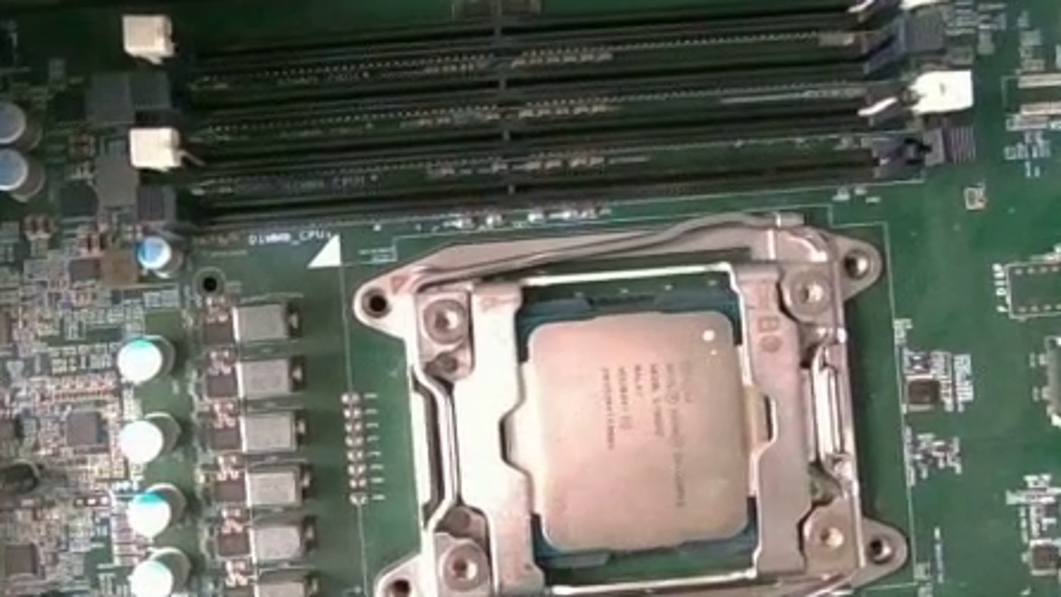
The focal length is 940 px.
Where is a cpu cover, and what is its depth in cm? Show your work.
Pixel: (798, 429)
Endpoints: (412, 446), (853, 410)
Size in the image = √((853 - 412)² + (446 - 410)²) = 442 px
Real size ≈ 8.4 cm
Depth = focal length · real size / size in the image = 940 · 8.4 / 442 = 17.9 cm
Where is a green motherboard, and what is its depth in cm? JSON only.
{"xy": [1047, 526], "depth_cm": 18.4}
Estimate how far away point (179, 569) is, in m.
0.177
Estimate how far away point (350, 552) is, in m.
0.181
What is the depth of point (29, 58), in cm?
18.4
